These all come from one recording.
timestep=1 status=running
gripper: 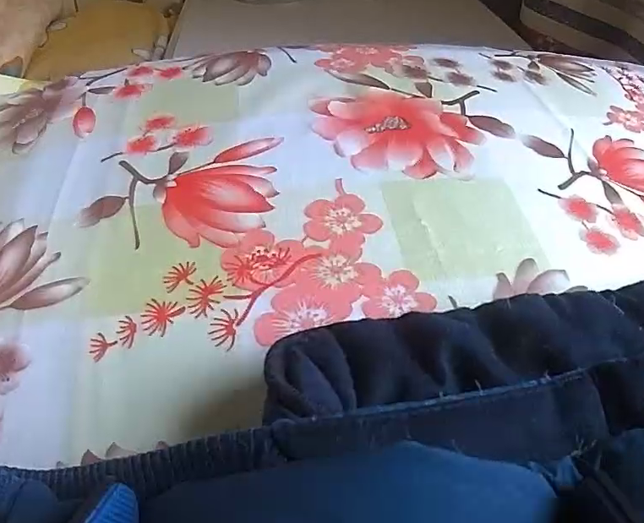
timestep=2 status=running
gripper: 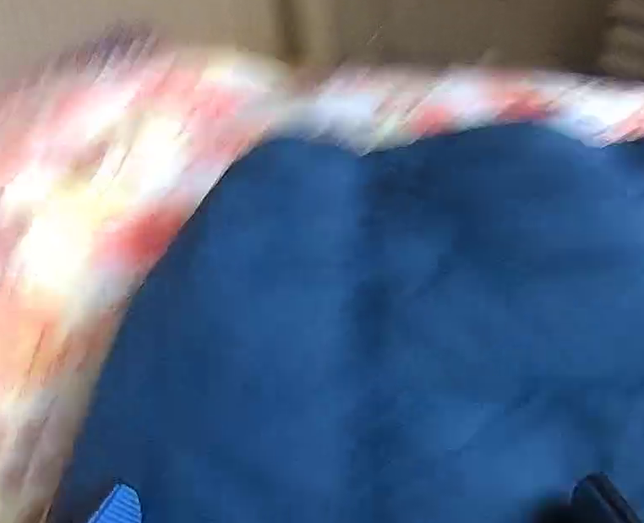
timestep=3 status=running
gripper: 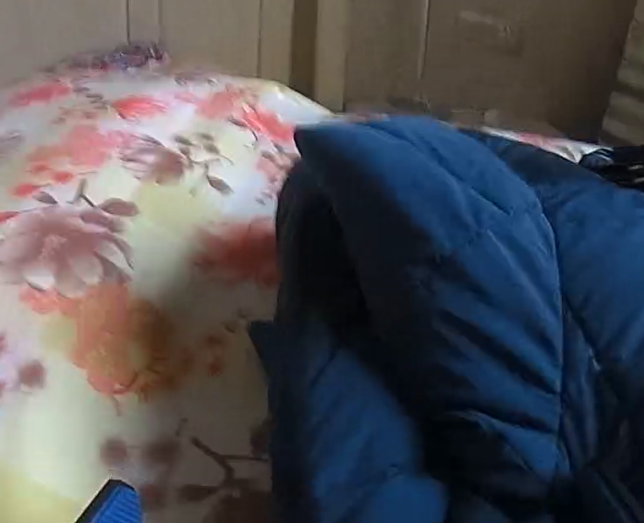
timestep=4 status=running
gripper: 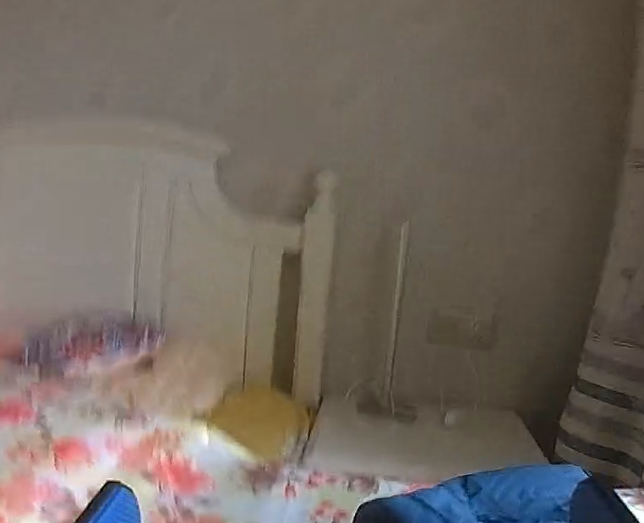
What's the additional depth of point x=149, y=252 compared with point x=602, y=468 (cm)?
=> 42.4
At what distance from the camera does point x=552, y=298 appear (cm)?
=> 126.9
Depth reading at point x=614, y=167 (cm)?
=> 120.9
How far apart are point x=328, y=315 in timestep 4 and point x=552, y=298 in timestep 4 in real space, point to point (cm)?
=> 58.8
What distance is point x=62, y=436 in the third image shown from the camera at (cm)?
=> 16.5
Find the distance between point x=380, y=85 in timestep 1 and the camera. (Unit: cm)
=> 27.2
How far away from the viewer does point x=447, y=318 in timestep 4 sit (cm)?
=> 130.3
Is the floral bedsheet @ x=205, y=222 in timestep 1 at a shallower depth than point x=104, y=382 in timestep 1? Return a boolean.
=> false
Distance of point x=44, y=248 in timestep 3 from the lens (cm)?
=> 23.6
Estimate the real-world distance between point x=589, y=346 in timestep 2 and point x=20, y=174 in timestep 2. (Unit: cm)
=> 35.1
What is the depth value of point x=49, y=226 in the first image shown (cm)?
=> 20.1
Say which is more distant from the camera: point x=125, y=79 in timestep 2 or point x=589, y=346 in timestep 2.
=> point x=125, y=79 in timestep 2
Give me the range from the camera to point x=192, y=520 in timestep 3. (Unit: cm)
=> 15.9
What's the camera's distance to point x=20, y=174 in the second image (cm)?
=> 31.7
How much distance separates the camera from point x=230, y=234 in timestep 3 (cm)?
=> 31.8
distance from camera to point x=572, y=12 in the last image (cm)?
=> 117.5
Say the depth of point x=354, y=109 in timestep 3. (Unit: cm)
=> 120.4
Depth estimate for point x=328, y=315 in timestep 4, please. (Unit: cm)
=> 132.6
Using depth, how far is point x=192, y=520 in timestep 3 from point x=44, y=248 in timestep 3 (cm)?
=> 15.6
